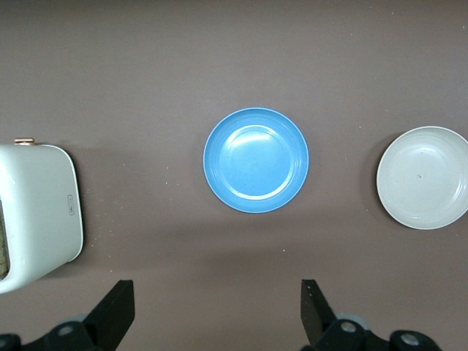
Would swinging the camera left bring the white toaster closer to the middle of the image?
yes
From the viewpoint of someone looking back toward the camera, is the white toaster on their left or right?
right
